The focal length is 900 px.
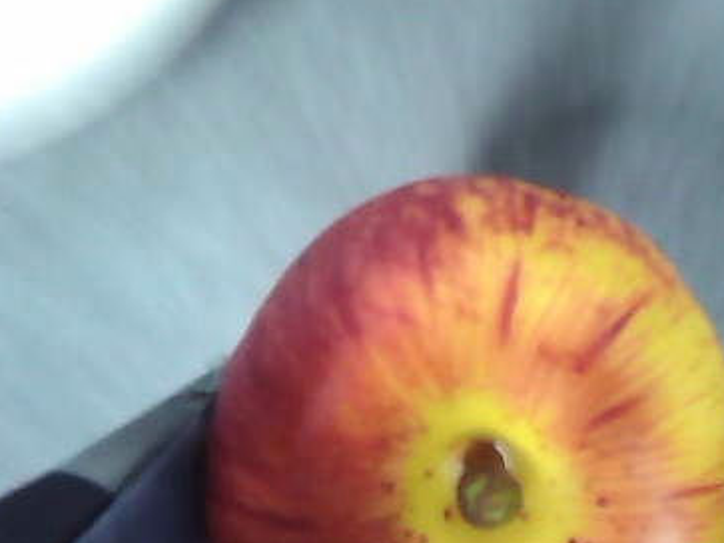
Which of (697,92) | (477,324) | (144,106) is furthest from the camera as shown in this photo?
(144,106)

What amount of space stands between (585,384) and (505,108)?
9.8cm

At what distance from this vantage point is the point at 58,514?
93 mm

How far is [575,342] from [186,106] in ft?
0.408

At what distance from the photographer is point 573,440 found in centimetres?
9.6

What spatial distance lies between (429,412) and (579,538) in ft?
0.069

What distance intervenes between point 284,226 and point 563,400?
0.364ft

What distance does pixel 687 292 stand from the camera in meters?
0.105

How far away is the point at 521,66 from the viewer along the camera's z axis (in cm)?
17.9

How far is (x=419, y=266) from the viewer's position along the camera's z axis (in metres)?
0.099

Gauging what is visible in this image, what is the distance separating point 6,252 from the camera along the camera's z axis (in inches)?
8.33

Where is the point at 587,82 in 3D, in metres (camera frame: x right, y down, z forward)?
(0.045, -0.038, 0.176)

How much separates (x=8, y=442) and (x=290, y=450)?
14.2 cm

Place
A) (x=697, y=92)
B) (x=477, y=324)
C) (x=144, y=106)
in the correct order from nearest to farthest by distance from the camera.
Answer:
1. (x=477, y=324)
2. (x=697, y=92)
3. (x=144, y=106)

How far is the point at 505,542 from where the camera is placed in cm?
9.8

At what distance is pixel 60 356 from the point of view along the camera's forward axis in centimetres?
21.4

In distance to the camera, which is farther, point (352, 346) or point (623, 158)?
point (623, 158)

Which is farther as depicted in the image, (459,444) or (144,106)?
(144,106)

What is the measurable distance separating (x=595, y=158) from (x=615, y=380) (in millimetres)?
94

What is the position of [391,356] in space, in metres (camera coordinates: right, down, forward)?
(0.003, 0.009, 0.097)

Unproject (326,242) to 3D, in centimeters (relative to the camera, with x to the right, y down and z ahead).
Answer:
(-0.4, -0.4, 11.0)

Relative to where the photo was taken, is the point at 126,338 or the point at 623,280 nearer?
the point at 623,280

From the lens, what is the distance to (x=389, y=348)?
9.7 centimetres
